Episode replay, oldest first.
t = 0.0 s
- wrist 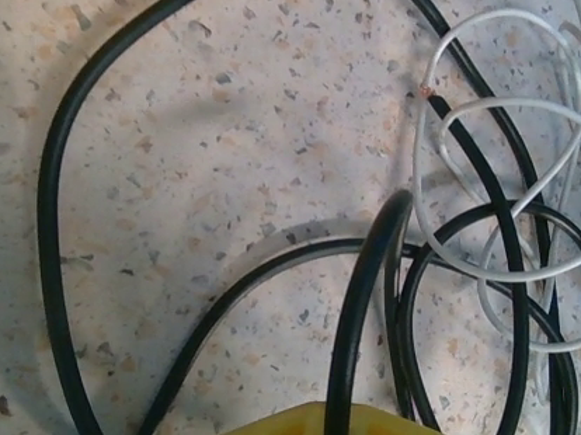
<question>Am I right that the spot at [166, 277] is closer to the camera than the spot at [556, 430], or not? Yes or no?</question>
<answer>yes</answer>
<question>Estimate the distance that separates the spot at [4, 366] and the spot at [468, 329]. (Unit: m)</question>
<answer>0.101 m</answer>
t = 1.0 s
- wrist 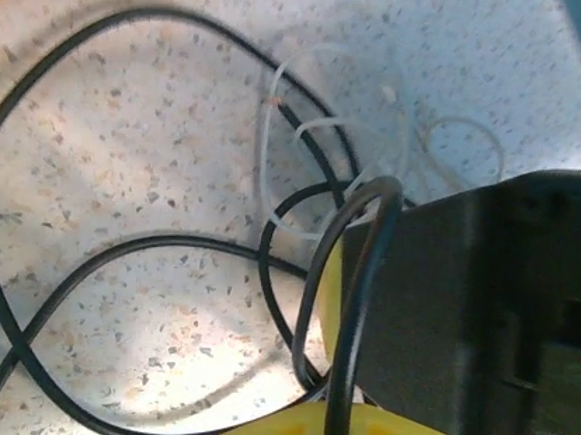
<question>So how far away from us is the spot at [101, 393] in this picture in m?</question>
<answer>0.146 m</answer>
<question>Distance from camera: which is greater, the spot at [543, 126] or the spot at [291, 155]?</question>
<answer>the spot at [543, 126]</answer>
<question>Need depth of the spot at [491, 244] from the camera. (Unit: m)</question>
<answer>0.106 m</answer>
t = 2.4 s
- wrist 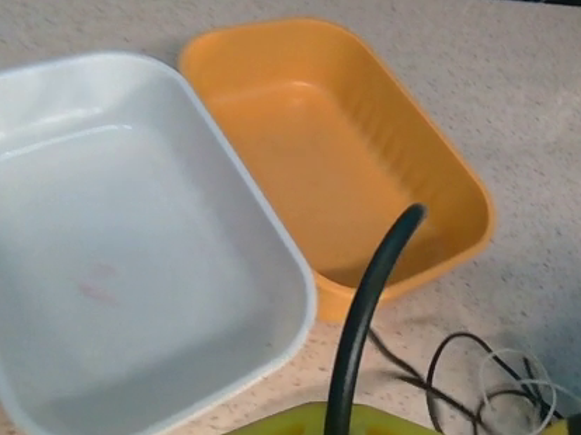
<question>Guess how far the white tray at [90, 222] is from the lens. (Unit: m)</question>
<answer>0.372 m</answer>
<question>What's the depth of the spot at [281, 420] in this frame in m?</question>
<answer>0.082 m</answer>
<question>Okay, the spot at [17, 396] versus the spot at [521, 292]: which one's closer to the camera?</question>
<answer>the spot at [17, 396]</answer>
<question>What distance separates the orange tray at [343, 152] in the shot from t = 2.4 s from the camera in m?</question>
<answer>0.462 m</answer>
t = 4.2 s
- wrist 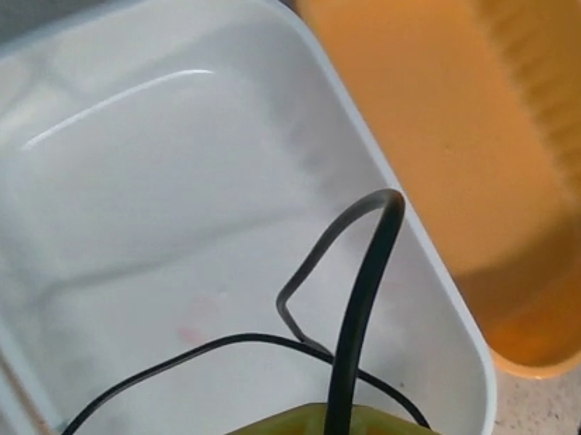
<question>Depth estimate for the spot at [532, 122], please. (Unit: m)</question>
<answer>0.343 m</answer>
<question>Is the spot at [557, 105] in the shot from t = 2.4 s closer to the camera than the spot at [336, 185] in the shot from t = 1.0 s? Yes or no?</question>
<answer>no</answer>
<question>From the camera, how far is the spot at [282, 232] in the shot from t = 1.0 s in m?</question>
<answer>0.177 m</answer>
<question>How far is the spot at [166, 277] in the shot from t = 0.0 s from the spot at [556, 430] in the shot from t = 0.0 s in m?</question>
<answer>0.109 m</answer>
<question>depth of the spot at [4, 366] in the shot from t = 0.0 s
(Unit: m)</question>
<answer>0.093 m</answer>
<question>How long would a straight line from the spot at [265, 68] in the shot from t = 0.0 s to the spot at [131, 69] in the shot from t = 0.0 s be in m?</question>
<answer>0.027 m</answer>
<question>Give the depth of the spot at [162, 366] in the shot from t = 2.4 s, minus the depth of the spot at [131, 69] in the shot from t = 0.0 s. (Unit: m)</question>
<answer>0.223 m</answer>
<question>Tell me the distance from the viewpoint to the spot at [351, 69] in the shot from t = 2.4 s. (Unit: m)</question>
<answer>0.466 m</answer>
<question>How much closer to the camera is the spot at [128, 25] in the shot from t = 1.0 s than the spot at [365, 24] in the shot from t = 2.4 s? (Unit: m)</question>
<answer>0.418 m</answer>
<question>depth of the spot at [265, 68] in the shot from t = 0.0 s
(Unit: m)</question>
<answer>0.116 m</answer>
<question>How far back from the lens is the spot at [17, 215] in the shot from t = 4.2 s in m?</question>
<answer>0.247 m</answer>
